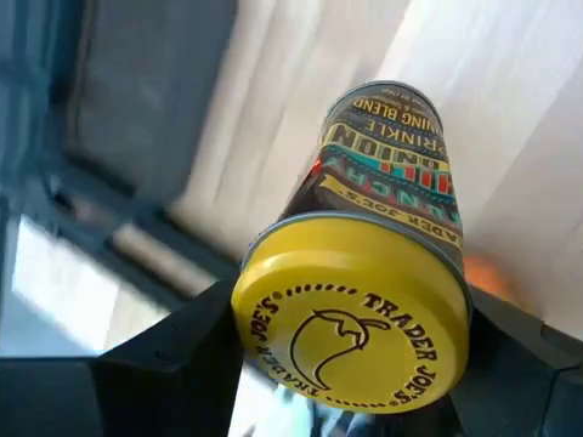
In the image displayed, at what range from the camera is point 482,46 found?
0.716 feet

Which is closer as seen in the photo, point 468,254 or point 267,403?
point 468,254

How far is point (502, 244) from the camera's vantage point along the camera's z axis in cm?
23.7

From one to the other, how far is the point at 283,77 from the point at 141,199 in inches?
5.89

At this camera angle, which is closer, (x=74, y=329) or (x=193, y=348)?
(x=193, y=348)

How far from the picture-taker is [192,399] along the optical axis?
64 millimetres

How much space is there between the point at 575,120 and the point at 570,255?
0.08 meters

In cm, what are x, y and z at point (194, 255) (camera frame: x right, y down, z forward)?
(-7.5, 2.9, 30.7)

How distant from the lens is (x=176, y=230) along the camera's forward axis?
0.32 metres

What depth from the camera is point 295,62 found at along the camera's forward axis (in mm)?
260

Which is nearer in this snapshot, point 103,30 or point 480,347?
point 480,347

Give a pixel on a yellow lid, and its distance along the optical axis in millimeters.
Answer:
(351, 318), 70 millimeters

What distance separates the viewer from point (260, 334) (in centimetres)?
7.8

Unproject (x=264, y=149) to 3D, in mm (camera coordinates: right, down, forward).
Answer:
(-20, -49, 283)

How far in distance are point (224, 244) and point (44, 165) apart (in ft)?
0.56

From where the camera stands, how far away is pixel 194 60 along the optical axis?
279 mm

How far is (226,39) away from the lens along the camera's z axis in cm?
26.9

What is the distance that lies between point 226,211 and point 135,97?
11.5cm
